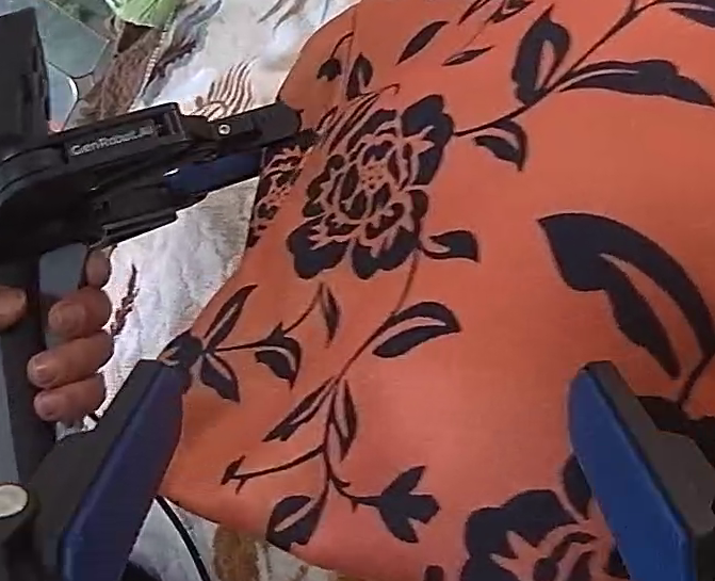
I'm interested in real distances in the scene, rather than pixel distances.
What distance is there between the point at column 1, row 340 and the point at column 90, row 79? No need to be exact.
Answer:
~101 centimetres
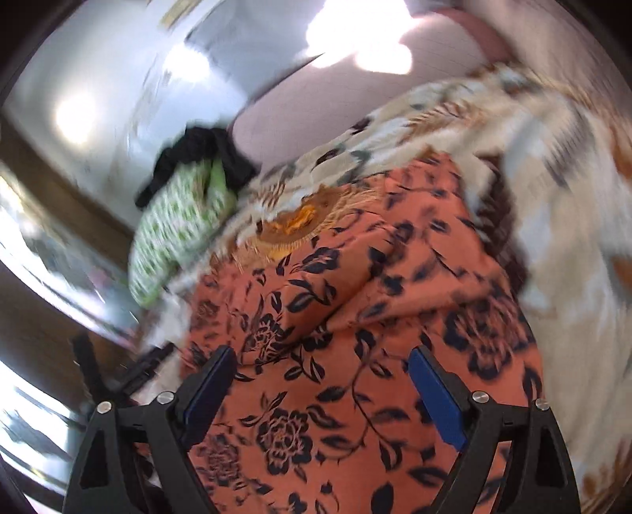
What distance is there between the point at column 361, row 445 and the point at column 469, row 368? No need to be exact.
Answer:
~10 centimetres
